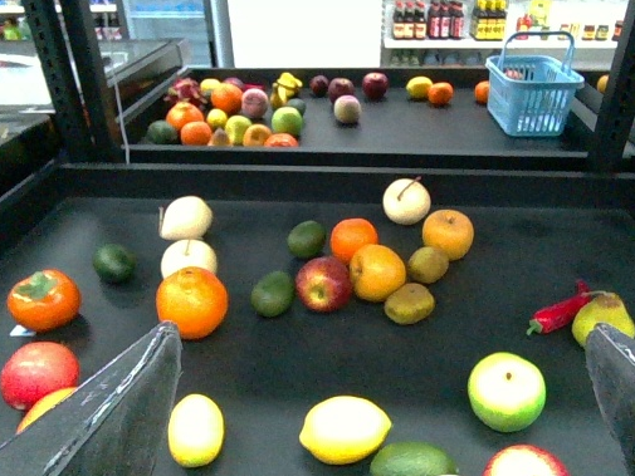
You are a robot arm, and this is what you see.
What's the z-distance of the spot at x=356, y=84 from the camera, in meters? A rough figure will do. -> 1.68 meters
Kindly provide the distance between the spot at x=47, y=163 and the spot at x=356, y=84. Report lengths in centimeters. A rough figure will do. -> 101 centimeters
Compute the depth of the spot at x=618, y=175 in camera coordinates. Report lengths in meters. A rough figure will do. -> 0.95 meters
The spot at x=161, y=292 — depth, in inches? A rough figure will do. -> 27 inches
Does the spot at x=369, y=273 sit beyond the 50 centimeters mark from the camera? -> yes
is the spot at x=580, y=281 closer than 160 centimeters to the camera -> yes
